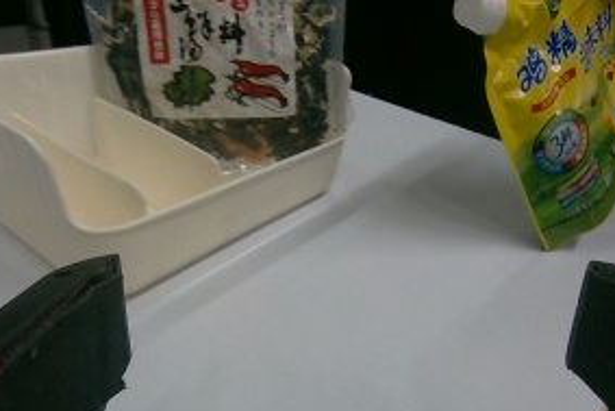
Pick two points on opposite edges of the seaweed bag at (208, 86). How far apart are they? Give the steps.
Real size ~ 14.8 cm
Edge pixels: (120, 86), (340, 86)
Size in the image = 340 - 120 = 220 px
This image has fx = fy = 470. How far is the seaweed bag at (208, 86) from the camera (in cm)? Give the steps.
Distance = focal length * real size / size in the image = 470 * 14.8 / 220 = 31.6 cm
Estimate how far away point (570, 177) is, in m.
0.33
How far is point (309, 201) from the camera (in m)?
0.37
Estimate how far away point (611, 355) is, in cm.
7.9
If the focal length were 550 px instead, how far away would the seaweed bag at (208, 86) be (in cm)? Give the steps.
Distance = focal length * real size / size in the image = 550 * 14.8 / 220 = 37.0 cm
